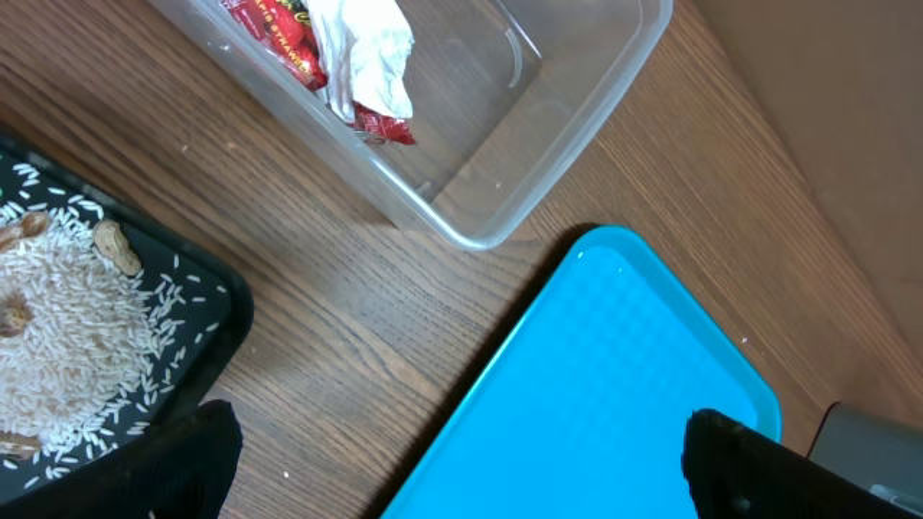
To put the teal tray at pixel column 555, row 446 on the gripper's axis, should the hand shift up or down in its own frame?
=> Down.
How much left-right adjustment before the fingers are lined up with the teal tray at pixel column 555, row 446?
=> Right by 6.7 cm.
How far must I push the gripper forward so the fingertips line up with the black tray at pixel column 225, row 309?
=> 13.4 cm.
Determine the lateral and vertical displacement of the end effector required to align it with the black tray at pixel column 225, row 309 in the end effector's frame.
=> Left by 12.2 cm, down by 5.6 cm.
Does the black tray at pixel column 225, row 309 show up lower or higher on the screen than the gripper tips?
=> Higher.
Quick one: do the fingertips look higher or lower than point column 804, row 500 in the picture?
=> Higher.
